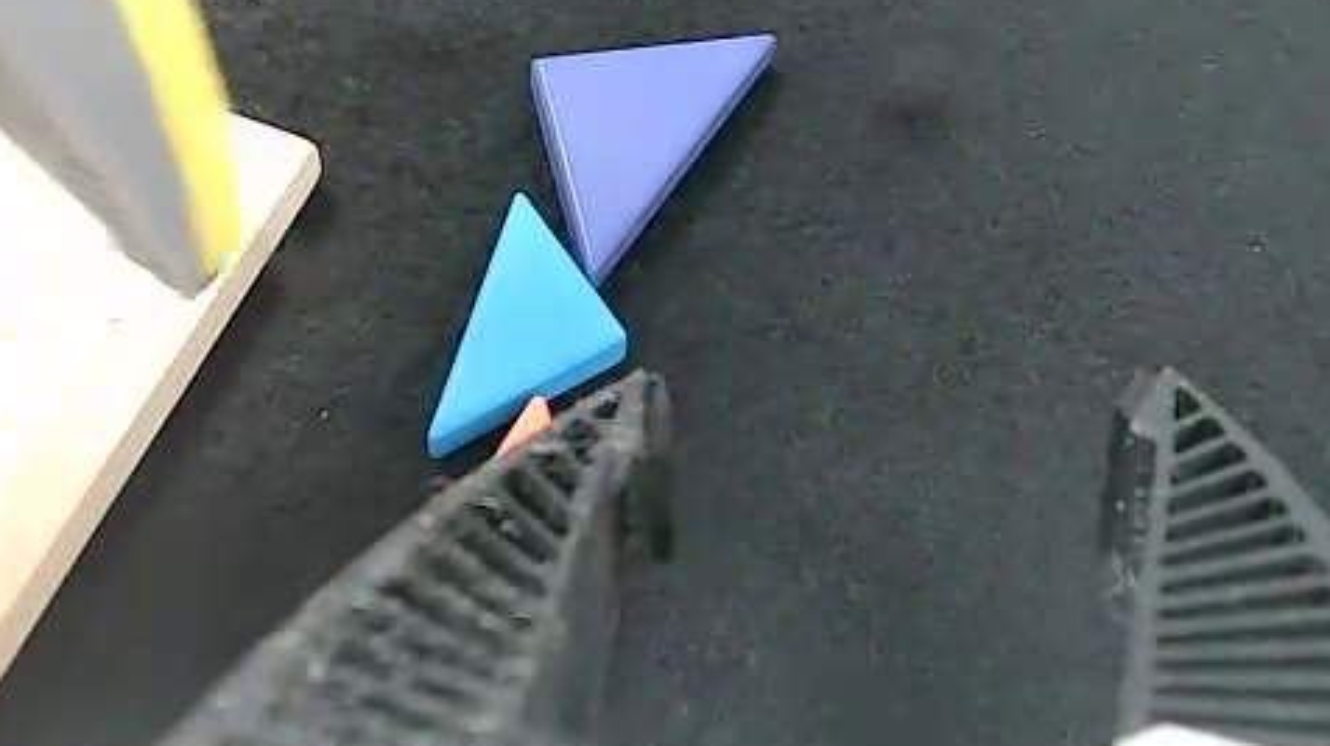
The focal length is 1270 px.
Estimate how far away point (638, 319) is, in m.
0.206
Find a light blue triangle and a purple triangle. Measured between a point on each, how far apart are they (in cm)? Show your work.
Light blue triangle: pixel (532, 333), depth ≈ 19.3 cm
Purple triangle: pixel (641, 124), depth ≈ 21.9 cm
Offset across the image ≈ 3.6 cm
Depth offset = 21.9 − 19.3 = 2.6 cm
Total distance = √(offset across the image² + depth offset²) = √(3.6² + 2.6²) = 4.4 cm
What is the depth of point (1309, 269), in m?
0.234
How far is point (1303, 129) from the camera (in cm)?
25.4
